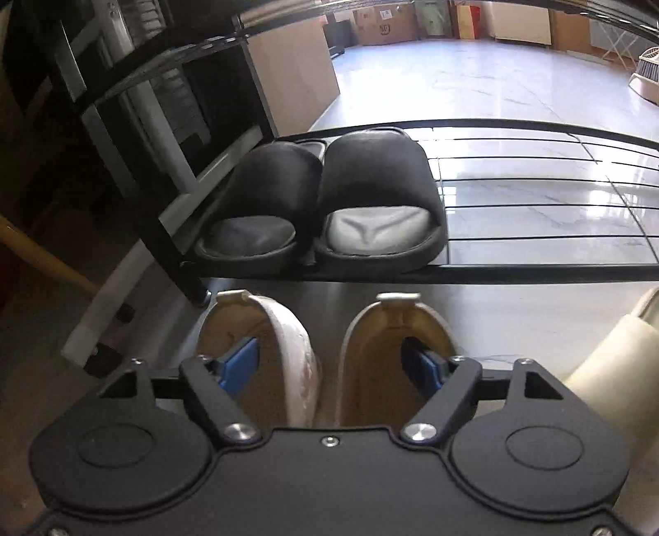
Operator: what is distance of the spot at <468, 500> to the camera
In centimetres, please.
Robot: 3.7 cm.
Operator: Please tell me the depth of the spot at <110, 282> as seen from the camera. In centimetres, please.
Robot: 27.0 cm.
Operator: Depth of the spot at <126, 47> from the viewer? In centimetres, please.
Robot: 22.6 cm.
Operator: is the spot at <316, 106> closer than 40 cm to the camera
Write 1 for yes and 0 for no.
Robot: 0
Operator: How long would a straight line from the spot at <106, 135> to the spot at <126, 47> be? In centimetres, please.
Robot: 16.7 cm.
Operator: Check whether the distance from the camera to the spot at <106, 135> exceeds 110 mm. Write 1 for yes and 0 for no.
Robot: 1
